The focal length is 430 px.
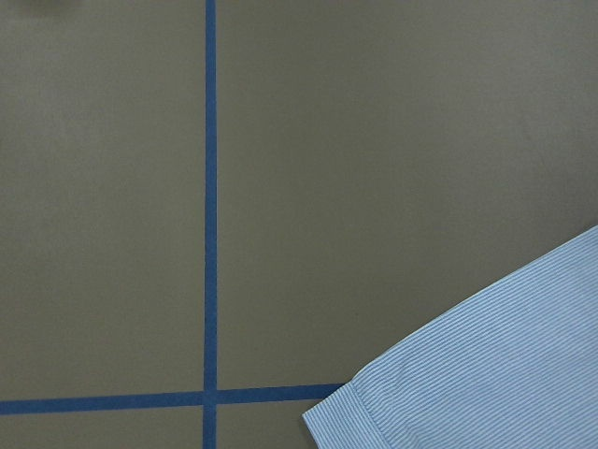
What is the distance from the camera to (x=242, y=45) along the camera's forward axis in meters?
0.42

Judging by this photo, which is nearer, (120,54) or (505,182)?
(505,182)

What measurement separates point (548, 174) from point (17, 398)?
465 millimetres

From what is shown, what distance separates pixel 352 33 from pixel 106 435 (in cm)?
40.3

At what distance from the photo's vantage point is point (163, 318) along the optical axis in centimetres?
34.3

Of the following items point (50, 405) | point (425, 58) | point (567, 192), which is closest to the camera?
point (50, 405)

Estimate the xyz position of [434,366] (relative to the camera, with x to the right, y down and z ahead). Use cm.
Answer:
(10.1, 10.5, 32.7)

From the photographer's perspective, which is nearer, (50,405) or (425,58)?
(50,405)

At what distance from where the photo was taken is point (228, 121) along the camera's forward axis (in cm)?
39.3

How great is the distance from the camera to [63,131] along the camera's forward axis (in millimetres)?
394

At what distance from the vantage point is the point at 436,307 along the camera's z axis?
0.34 meters

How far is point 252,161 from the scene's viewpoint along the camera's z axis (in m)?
0.38

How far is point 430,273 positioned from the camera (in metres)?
0.35

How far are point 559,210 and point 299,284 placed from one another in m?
0.23

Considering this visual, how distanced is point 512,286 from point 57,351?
0.36 meters

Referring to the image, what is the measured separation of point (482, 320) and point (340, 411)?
12.9 centimetres

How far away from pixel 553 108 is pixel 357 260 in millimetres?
229

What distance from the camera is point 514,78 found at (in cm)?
40.0

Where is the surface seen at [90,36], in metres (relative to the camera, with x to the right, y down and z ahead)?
(-0.205, -0.187, 0.424)

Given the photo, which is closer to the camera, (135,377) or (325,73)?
(135,377)

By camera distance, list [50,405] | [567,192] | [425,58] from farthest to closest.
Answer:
[425,58]
[567,192]
[50,405]

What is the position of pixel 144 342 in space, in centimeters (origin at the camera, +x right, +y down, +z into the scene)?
(-12.1, 9.0, 33.8)

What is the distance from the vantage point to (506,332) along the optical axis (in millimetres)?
332
